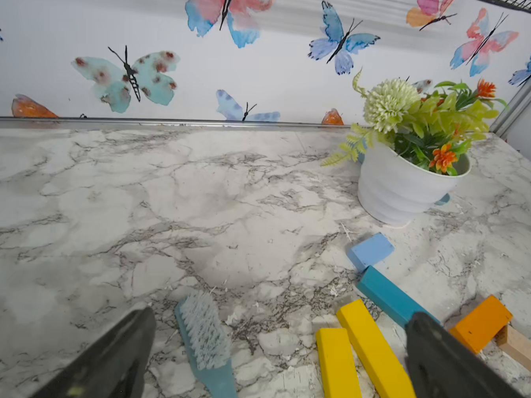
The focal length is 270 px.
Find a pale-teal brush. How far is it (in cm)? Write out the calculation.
Position in the image: (206, 336)
Edges: (187, 356), (231, 342)
Span in the image = sqrt((231 - 187)^2 + (356 - 342)^2) = 46 px
Real span: about 4.0 cm
Distance = focal length * real span / span in the image = 270 * 4.0 / 46 = 23.5 cm
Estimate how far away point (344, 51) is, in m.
0.501
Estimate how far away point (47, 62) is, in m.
0.377
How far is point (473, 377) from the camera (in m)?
0.065
